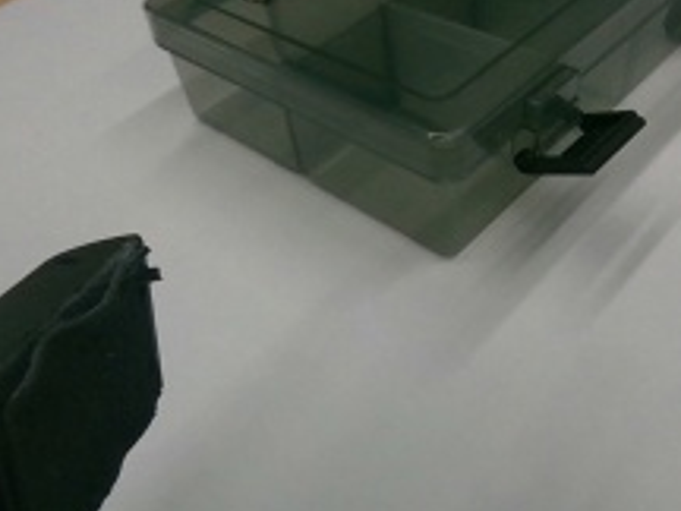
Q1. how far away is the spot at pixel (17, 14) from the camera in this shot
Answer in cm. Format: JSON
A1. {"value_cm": 35.5}

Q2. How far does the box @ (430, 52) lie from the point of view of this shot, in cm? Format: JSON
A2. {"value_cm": 19.8}

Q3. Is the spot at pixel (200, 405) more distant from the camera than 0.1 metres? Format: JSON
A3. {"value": true}

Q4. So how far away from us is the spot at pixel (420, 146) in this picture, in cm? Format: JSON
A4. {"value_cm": 17.2}

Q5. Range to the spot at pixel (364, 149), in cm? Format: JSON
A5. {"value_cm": 19.7}

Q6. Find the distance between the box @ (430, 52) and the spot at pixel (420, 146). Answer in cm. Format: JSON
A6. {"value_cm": 4.1}

